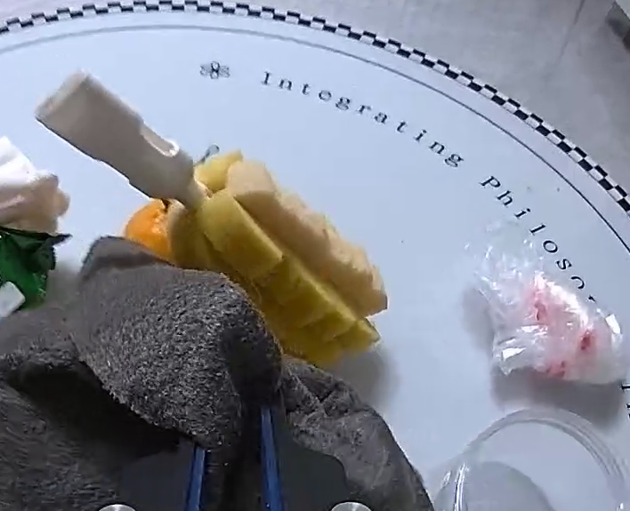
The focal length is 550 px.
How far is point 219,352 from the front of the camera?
0.364ft

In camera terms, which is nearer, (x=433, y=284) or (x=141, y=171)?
(x=141, y=171)

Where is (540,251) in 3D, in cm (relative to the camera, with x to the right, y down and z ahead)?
(15.1, -0.4, 34.3)

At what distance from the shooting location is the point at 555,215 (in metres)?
0.371

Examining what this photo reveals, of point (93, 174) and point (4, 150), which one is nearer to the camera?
point (4, 150)

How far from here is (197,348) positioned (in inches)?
4.27

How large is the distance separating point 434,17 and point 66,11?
56.52 inches

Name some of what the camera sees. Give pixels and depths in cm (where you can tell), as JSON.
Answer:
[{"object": "white handle", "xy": [115, 131], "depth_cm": 16.0}, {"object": "grey cloth", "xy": [112, 381], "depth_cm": 10.3}, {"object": "clear glass bowl", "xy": [530, 497]}]

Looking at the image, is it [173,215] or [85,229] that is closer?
[173,215]

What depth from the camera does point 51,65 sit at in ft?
1.256

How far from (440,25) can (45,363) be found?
1719 millimetres

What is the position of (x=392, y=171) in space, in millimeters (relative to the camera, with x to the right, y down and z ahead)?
(53, -56, 363)

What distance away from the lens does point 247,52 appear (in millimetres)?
432

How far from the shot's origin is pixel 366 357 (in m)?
0.267

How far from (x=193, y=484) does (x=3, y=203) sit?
0.169 meters

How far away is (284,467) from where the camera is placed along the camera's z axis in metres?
0.093

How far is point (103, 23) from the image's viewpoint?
43.5cm

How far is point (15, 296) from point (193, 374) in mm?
139
